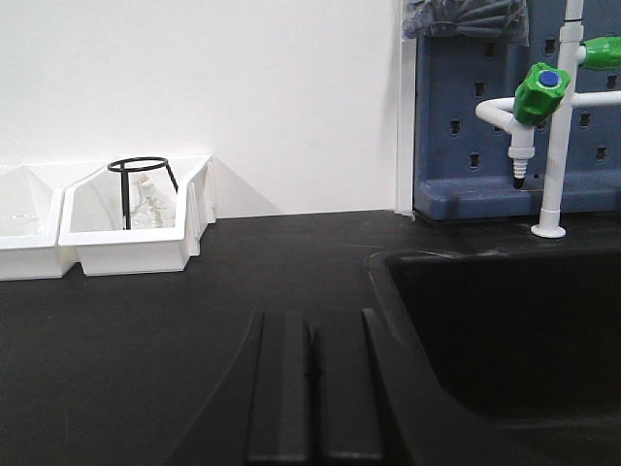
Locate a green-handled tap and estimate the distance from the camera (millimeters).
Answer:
(540,92), 430 millimeters

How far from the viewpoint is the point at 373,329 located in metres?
0.11

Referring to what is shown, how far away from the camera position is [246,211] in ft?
2.72

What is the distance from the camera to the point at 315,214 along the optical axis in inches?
32.51

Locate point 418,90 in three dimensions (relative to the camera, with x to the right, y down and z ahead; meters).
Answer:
(0.170, -0.195, 0.746)

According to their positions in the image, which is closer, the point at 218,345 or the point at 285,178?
the point at 218,345

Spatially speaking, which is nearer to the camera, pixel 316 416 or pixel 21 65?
pixel 316 416

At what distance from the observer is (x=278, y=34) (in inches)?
29.06

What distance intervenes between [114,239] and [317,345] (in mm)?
548

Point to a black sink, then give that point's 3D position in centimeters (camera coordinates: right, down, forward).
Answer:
(505, 329), at (26.5, 15.3, 65.4)

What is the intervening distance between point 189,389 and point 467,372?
16.70 inches

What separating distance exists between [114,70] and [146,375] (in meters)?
0.51

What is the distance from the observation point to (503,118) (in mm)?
511

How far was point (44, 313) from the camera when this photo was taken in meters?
0.54

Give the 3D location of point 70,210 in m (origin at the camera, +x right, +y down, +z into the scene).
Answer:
(-0.300, -0.008, 0.608)

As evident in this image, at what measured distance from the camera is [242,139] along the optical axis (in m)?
0.79

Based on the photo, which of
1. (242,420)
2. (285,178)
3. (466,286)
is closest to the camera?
(242,420)

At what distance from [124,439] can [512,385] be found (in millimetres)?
537

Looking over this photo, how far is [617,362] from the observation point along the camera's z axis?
0.67m
